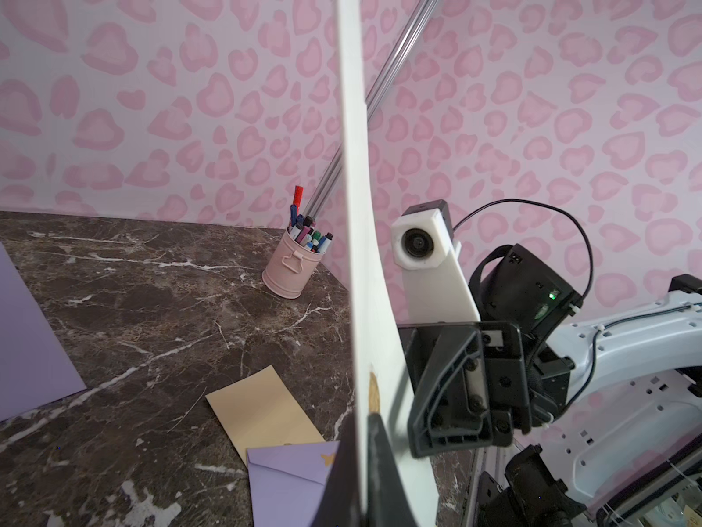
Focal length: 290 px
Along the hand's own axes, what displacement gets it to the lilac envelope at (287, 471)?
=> left: 0.089 m, down: 0.270 m, forward: 0.142 m
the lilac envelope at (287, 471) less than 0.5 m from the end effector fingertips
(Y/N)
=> Y
